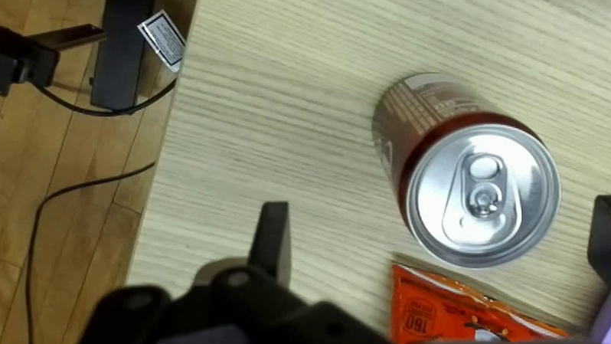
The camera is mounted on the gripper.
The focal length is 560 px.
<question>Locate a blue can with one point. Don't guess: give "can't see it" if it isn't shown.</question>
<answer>can't see it</answer>
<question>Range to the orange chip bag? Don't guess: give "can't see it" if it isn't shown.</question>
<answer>Around 0.30 m</answer>
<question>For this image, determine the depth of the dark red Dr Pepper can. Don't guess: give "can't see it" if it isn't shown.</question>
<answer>Around 0.19 m</answer>
